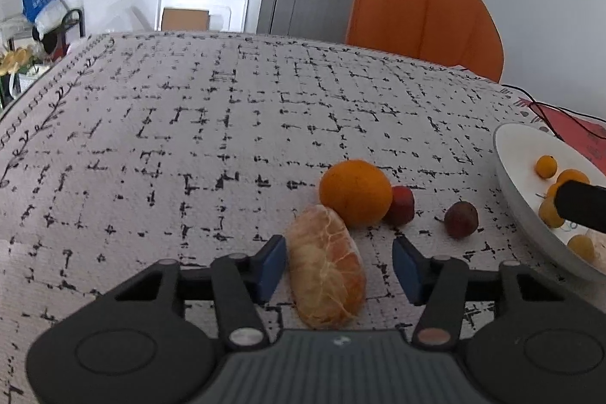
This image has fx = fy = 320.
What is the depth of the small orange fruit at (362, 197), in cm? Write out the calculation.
Physical size ≈ 4.1 cm
Endpoints: (330, 168), (383, 216)
Apparent size = √((383 - 330)² + (216 - 168)²) = 72 px
Distance from the camera = focal length × physical size / apparent size = 320 × 4.1 / 72 = 18.2 cm
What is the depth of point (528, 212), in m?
0.19
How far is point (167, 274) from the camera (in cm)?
8.0
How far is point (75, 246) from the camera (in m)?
0.12
